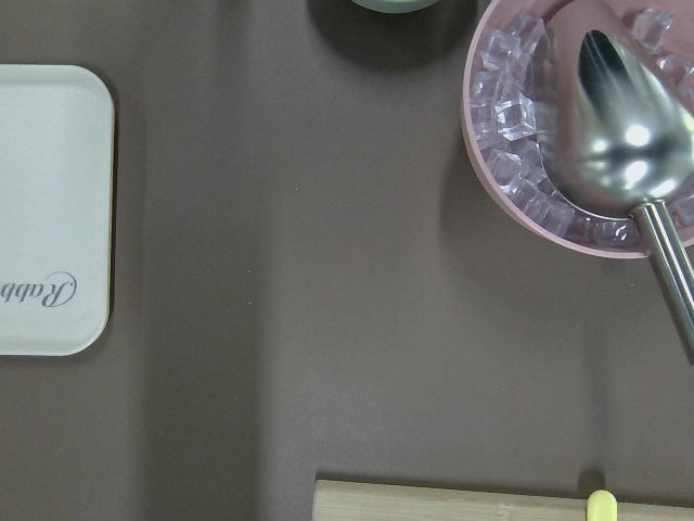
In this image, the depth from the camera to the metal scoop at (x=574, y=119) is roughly 316 mm.
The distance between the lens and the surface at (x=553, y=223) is 331 mm.
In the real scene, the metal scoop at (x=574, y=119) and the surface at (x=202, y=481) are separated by 373 mm, point to point.
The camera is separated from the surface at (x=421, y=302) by 399 mm.
